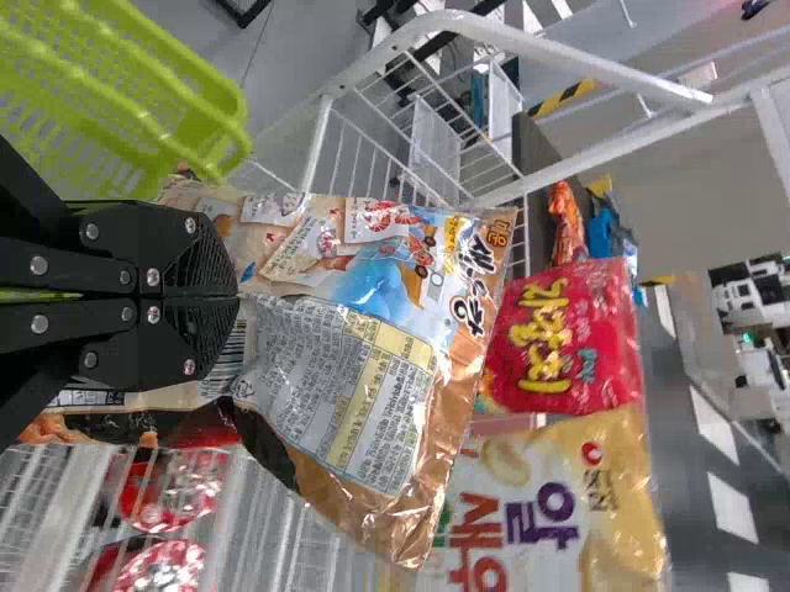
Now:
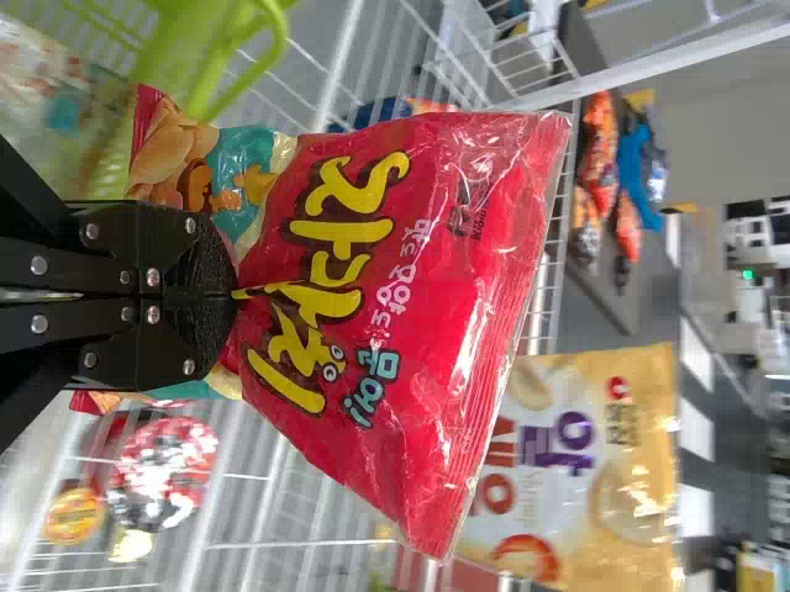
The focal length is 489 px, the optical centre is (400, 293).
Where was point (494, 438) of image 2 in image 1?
[479, 518]
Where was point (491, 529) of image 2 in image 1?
out of view
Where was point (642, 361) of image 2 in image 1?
[611, 424]
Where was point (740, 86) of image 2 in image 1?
[687, 166]
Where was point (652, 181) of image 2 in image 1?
[625, 258]
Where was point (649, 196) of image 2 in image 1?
[625, 272]
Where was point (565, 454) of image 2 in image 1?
[550, 527]
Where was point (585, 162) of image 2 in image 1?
[556, 247]
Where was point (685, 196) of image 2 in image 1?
[662, 268]
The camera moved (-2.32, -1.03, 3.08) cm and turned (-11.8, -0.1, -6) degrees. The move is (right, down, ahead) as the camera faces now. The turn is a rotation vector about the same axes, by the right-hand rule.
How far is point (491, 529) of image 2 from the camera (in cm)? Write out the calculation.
In image 1: out of view, so can't triangulate
Estimated depth ≈ 35.6 cm
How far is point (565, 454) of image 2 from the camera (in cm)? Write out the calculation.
In image 1: (550, 527)
Lens distortion: small
Corrected for the turn = (550, 527) rotated by (11.8, 0.1, 6) degrees = (521, 426)
Shift in x = 521 - 565 = -44 px
Pixels from centre = 521 - 400 = 121 px
Depth = (focal length × move right - pixels from centre × move ahead) / shift = (489 × (-2.32) - 121 × 3.08) / (-44) = (-1134.48 - 372.68) / (-44) = -1507.16 / (-44) = 34.3 cm
